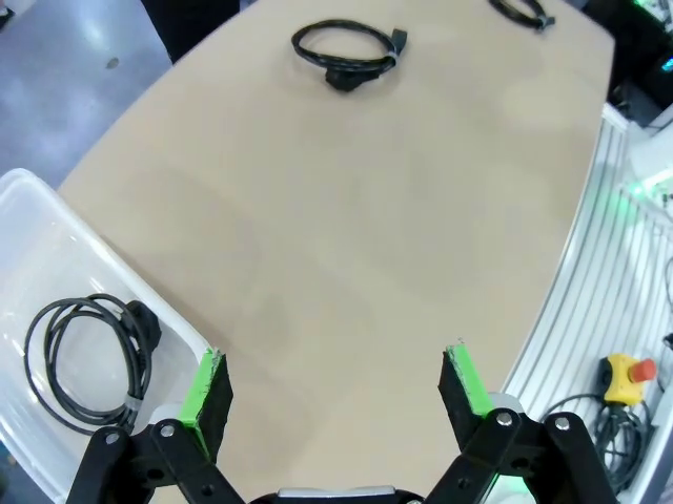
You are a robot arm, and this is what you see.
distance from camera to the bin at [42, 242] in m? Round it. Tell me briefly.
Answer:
About 0.38 m.
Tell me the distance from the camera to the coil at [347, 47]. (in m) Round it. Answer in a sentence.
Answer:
That's 0.51 m.
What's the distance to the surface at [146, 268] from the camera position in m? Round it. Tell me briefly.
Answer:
Depth: 0.39 m.
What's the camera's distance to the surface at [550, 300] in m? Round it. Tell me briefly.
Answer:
0.57 m, roughly.
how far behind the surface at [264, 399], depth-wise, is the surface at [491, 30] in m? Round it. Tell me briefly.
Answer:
by 0.19 m
